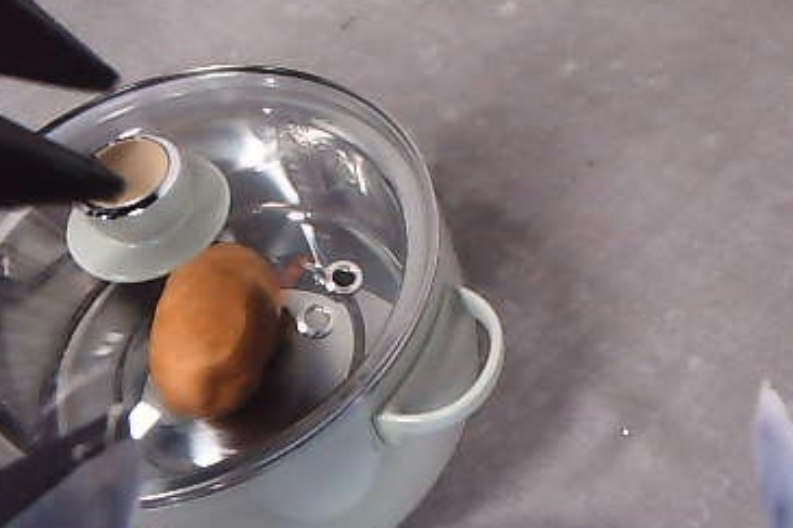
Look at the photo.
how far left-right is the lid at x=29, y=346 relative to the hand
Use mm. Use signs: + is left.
211
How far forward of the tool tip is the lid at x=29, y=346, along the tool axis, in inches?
12.7
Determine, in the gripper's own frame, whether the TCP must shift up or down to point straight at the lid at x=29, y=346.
down
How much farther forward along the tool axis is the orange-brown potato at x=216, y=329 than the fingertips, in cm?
29.8
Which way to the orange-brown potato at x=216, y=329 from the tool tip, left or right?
left
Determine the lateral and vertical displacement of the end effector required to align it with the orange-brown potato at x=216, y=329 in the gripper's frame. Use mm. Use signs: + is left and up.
[111, -131]
